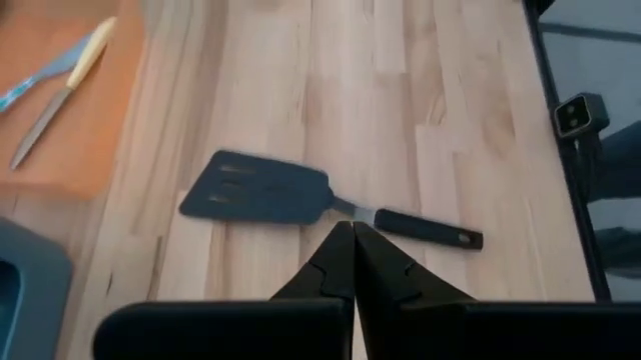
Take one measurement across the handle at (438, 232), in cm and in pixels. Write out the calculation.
True size ≈ 11.9 cm
Edge pixels: (375, 217), (482, 244)
Size in the image = √((482 − 375)² + (244 − 217)²) = 110 px
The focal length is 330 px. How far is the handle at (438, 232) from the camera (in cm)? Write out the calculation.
Depth = focal length × true size / size in the image = 330 × 11.9 / 110 = 35.7 cm
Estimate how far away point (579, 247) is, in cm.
37.9
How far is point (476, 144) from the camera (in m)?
0.41
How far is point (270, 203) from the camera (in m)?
0.34
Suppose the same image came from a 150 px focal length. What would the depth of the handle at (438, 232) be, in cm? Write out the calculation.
Depth = focal length × true size / size in the image = 150 × 11.9 / 110 = 16.2 cm
